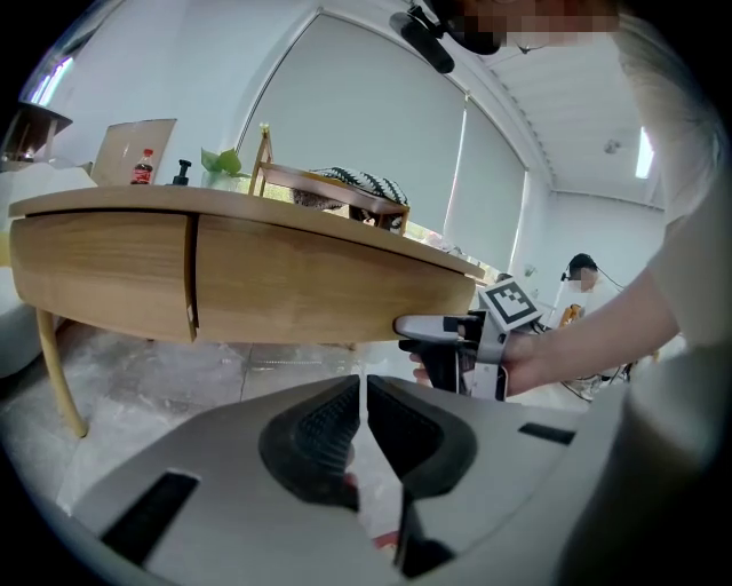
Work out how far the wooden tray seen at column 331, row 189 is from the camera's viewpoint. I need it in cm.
around 63.6 cm

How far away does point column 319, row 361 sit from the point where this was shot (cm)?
around 59.9 cm

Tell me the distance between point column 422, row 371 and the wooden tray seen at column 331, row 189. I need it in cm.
around 70.9 cm

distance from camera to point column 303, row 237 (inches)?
around 5.2 in

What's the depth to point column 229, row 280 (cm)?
around 11.7 cm

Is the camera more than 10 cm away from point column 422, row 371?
yes

